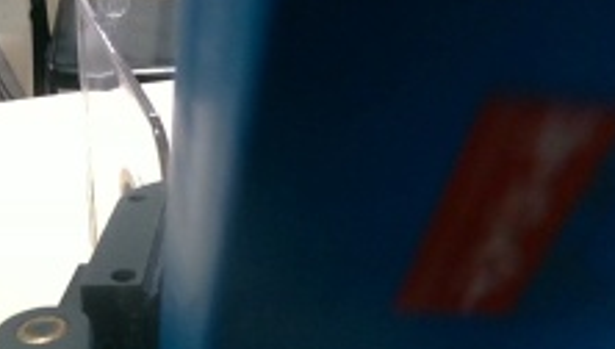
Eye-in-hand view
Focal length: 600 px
Operator: depth from camera for the spot at pixel [65, 150]
I need it in centimeters. Just the number.
Robot: 39.2
Operator: what's the gap in depth from the spot at pixel [20, 306] to the spot at pixel [65, 178]
I need it in centimeters. Just the number.
Robot: 8.9
Operator: Straight-line distance, the spot at pixel [1, 306] to the spot at pixel [59, 159] in centimeters? Just the number.
Robot: 13.1
Operator: does the spot at pixel [48, 112] sit closer to the lens than the spot at pixel [1, 306] does
Reply YES or NO.
Robot: NO.
Operator: Roughly how far is the spot at pixel [6, 300] from the spot at pixel [20, 306] in the actual scene in centimeters? Just the number.
Robot: 0.8
Operator: For this photo, is the spot at pixel [6, 300] or the spot at pixel [59, 159] closer to the camera?
Robot: spot at pixel [6, 300]
Operator: If I drew a straight line from the spot at pixel [65, 178] to the spot at pixel [65, 150], how long would it be in centimeters? Just the number.
Robot: 3.2
